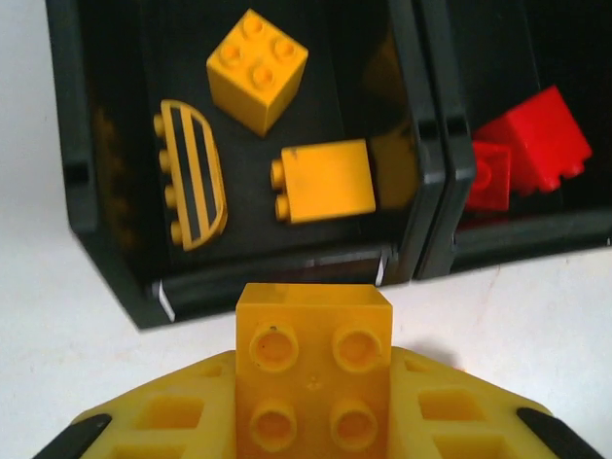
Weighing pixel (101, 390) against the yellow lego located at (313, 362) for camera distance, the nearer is the yellow lego located at (313, 362).
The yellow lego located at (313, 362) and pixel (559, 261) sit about 8 inches from each other.
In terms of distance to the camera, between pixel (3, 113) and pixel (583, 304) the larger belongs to pixel (583, 304).
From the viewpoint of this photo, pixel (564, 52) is 8 inches away.
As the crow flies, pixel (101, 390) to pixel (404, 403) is 7 inches.
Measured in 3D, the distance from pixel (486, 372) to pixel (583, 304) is 3 inches.
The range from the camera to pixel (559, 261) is 9 inches.
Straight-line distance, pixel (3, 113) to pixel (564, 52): 11 inches.
